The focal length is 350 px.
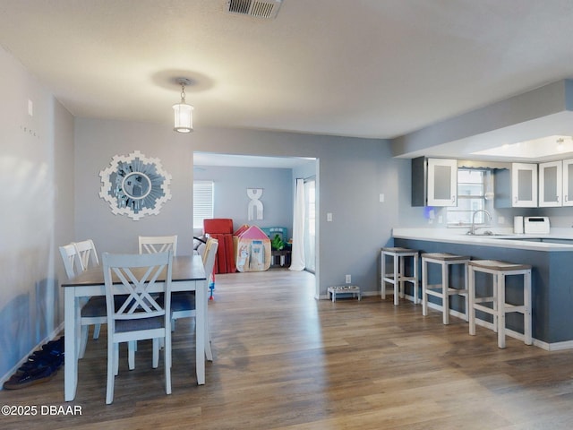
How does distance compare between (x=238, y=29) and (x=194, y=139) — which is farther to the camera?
(x=194, y=139)

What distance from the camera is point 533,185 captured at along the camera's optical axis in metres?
5.65

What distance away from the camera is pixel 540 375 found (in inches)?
98.7

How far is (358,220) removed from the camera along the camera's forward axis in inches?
197

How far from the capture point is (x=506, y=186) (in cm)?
559

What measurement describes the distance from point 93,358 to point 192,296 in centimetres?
95

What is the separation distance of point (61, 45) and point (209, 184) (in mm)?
5614

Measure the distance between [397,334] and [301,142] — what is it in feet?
8.84

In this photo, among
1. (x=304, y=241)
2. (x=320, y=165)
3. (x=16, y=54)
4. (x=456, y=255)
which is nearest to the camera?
(x=16, y=54)

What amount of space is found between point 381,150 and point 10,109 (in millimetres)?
4280

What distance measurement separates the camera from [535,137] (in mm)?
3738

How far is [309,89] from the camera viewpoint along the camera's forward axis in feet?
10.1

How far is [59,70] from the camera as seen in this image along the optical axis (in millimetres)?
2721

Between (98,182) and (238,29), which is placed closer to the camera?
(238,29)

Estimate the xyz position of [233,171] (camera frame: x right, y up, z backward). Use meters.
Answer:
(-1.23, 1.00, -8.02)

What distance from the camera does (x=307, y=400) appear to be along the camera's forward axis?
2176mm

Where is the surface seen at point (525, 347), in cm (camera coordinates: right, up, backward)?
(211, -116, -306)

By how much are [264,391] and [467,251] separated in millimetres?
2845

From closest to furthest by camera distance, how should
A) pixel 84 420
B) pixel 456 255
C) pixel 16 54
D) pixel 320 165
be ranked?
pixel 84 420 → pixel 16 54 → pixel 456 255 → pixel 320 165

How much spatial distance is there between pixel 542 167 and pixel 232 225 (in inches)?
229

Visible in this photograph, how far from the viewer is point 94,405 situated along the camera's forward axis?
2.13m

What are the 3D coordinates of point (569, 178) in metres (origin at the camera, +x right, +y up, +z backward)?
(4.26, 0.54, -5.23)

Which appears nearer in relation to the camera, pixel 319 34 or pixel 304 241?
pixel 319 34
